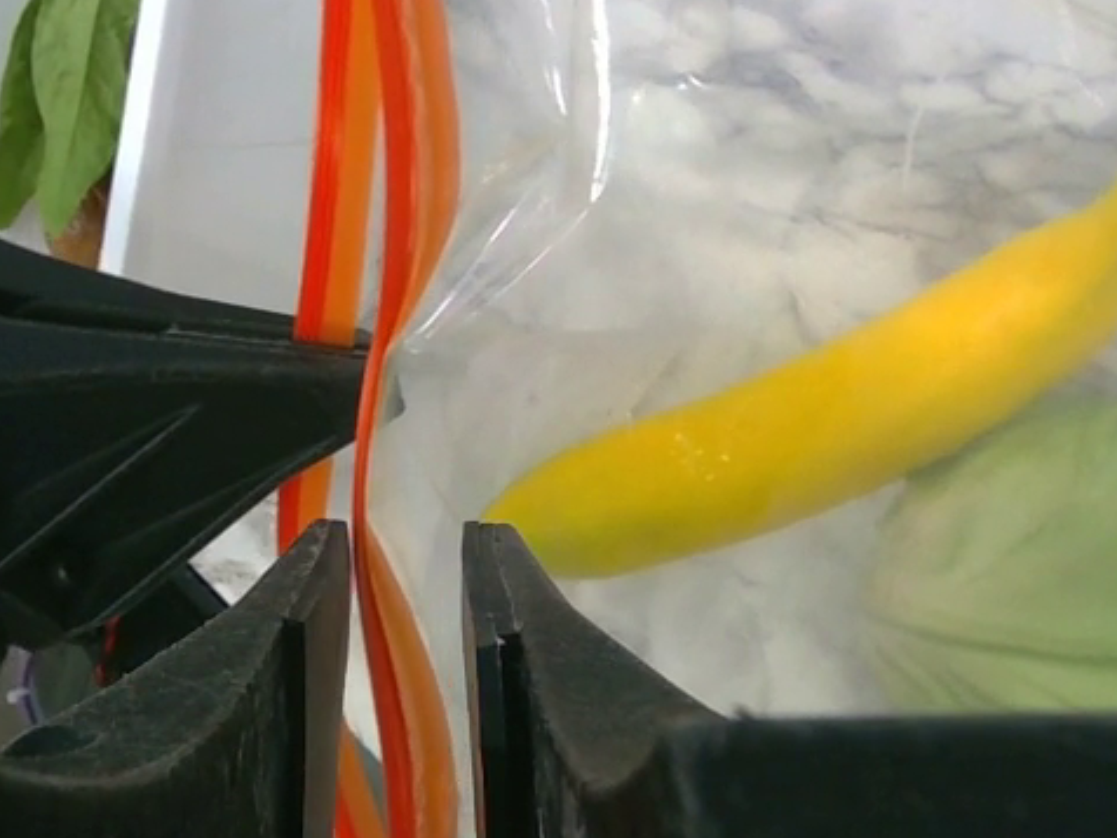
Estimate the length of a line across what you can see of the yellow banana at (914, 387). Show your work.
Physical span: about 3.4 cm
Edges: (878, 319), (949, 451)
Apparent span = sqrt((949 - 878)^2 + (451 - 319)^2) = 150 px
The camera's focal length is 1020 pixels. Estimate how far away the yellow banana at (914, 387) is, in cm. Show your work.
Depth = focal length * physical span / apparent span = 1020 * 3.4 / 150 = 23.1 cm
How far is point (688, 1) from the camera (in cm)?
35.6
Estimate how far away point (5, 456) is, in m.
0.18
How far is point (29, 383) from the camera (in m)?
0.16
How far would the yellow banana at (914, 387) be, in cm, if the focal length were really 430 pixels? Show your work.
Depth = focal length * physical span / apparent span = 430 * 3.4 / 150 = 9.7 cm
